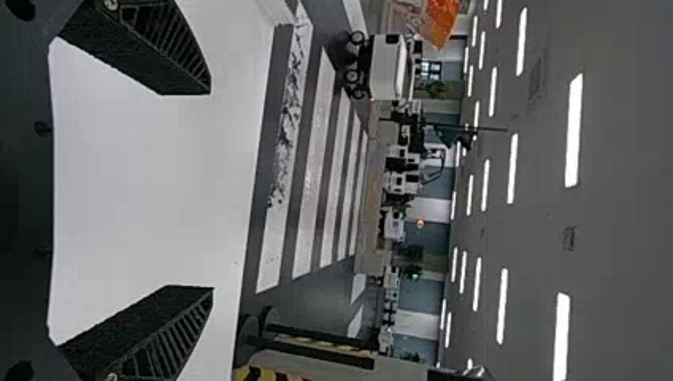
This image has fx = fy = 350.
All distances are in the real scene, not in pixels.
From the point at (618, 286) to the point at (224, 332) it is 3.29 m.
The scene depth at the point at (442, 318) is 12.59 m.
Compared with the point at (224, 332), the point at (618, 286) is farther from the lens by 2.16 m.
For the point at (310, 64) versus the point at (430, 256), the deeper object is the point at (430, 256).
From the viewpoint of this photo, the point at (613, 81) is 3.15 m away.
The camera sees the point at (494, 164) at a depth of 7.62 m.
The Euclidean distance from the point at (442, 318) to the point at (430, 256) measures 2.26 m.
